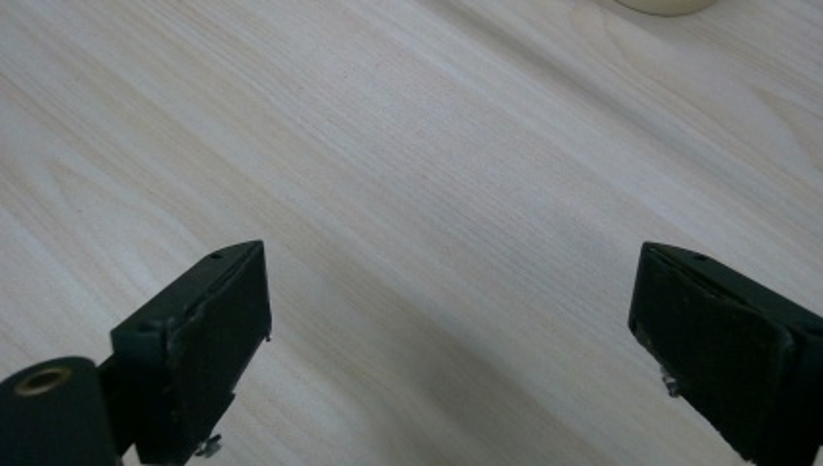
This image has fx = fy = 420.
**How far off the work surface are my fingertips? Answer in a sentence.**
To bring its tips level with the work surface, the hand must descend 4.0 centimeters.

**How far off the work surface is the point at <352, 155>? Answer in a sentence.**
The point at <352, 155> is 0.0 centimeters above the work surface.

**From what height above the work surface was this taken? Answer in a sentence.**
The lens's height over the work surface is 15.1 centimeters.

